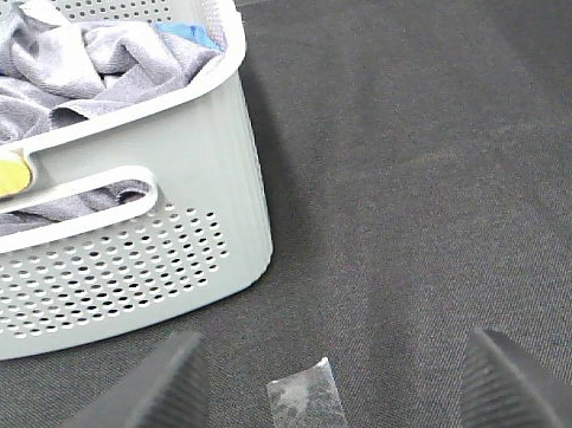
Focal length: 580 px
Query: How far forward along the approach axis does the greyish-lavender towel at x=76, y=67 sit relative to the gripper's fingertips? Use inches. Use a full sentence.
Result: Along the tool axis, the greyish-lavender towel at x=76, y=67 sits beyond the tool tip by 15.5 in.
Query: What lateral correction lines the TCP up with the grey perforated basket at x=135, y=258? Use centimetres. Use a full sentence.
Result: The horizontal offset in the image from the tool tip to the grey perforated basket at x=135, y=258 is 11.9 cm left.
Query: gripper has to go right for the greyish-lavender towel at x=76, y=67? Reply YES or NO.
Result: NO.
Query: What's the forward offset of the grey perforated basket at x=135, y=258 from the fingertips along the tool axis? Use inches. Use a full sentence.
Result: The forward offset of the grey perforated basket at x=135, y=258 from the gripper's fingertips along the gripper's pointing direction is 9.1 in.
